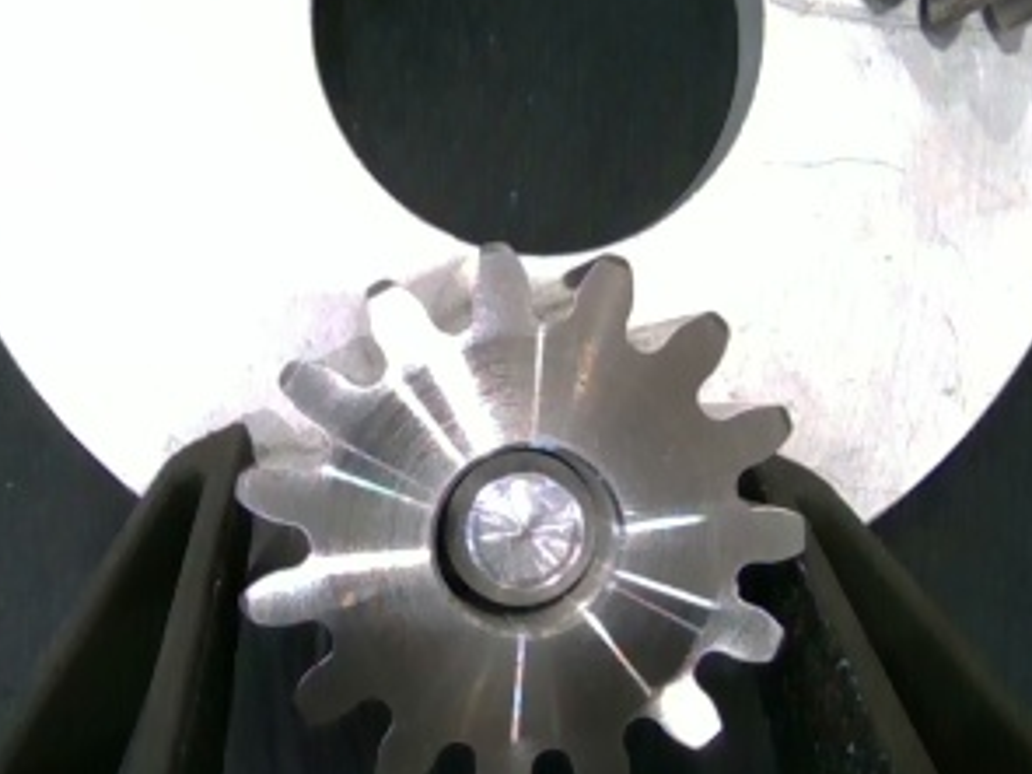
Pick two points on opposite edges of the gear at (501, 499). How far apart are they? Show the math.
Real size ≈ 4.5 cm
Opposite edges: (371, 295), (641, 717)
Size in pixels = √((641 - 371)² + (717 - 295)²) = 501 px
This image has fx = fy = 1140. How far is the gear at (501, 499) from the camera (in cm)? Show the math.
Distance = focal length × real size / size in pixels = 1140 × 4.5 / 501 = 10.2 cm
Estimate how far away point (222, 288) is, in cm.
12.2
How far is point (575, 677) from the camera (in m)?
0.10
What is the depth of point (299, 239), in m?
0.12
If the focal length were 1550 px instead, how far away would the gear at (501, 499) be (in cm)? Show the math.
Distance = focal length × real size / size in pixels = 1550 × 4.5 / 501 = 13.9 cm
